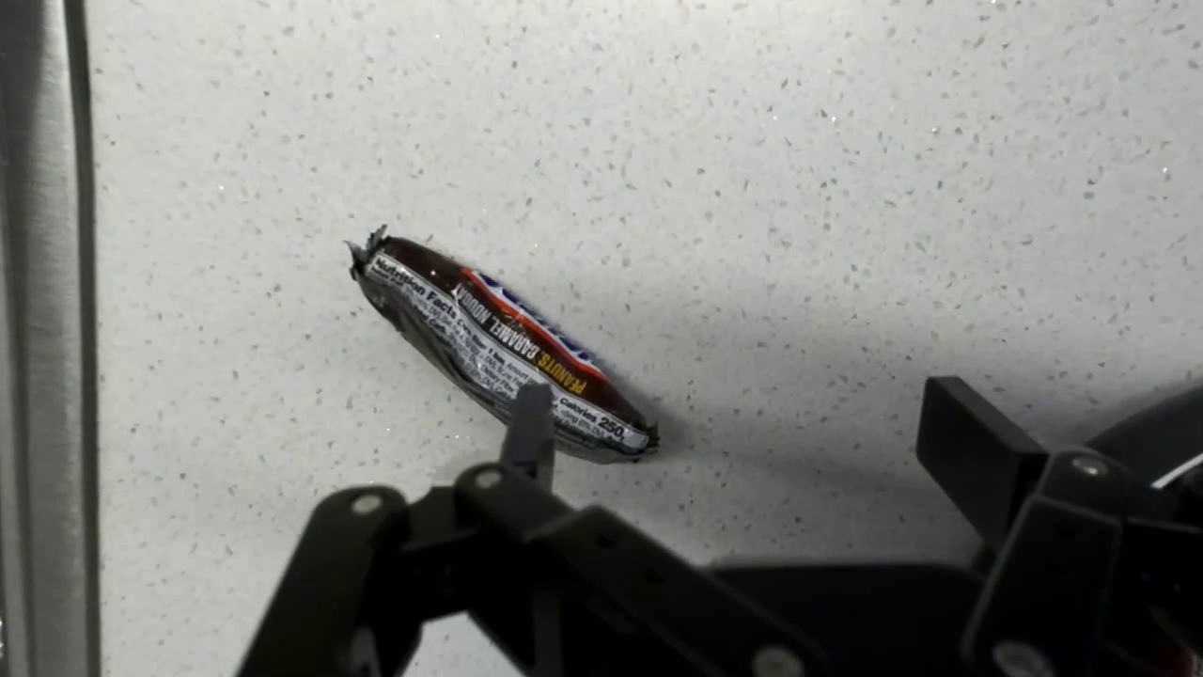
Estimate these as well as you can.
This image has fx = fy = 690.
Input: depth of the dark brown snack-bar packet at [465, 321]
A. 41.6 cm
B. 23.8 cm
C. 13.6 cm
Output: B
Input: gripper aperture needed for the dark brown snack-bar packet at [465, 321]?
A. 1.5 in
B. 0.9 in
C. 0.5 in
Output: A
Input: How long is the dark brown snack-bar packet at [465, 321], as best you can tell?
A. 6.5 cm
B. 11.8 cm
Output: B
